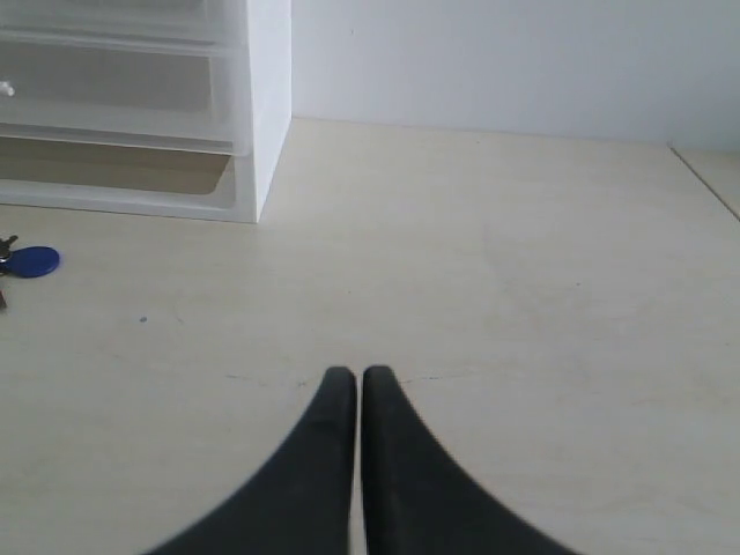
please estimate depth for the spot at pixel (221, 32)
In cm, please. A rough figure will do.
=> roughly 38 cm
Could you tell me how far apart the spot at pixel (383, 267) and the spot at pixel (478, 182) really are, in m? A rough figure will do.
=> roughly 0.18 m
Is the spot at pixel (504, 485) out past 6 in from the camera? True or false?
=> true
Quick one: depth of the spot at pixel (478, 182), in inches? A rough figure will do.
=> roughly 22 in
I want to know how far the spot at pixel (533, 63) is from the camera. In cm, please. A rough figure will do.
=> roughly 62 cm
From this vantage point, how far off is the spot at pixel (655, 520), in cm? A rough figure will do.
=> roughly 28 cm
